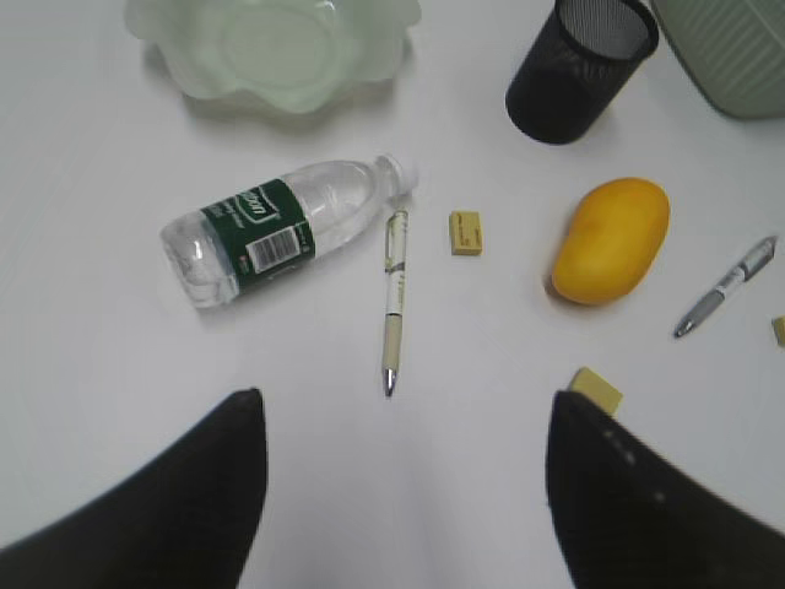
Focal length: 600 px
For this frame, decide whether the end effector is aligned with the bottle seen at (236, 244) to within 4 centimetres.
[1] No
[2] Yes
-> [1]
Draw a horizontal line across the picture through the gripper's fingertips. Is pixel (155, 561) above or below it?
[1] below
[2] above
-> [1]
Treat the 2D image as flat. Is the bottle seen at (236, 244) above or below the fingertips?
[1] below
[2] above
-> [2]
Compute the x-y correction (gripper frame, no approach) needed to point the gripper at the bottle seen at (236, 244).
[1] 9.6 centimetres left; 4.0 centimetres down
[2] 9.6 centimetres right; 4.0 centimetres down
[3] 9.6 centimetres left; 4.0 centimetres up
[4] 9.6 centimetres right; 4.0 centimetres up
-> [1]
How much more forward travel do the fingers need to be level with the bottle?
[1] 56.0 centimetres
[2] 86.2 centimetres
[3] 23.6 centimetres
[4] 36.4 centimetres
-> [3]
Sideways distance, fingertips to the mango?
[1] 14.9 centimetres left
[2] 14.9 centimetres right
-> [2]
